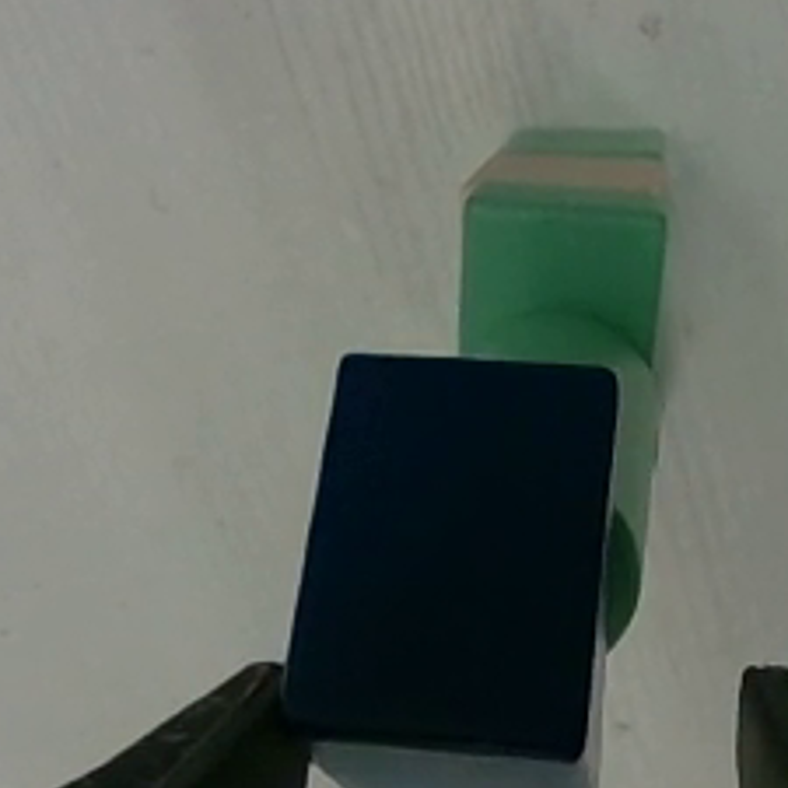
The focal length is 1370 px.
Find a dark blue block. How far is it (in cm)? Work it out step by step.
Pixel: (446, 649)
Edges: (306, 574), (599, 594)
Span in the image = sqrt((599 - 306)^2 + (594 - 574)^2) = 294 px
Actual span ≈ 3.0 cm
Distance = focal length * actual span / span in the image = 1370 * 3.0 / 294 = 14.0 cm
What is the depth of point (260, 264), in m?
0.276
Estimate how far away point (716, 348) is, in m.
0.274
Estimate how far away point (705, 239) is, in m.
0.266
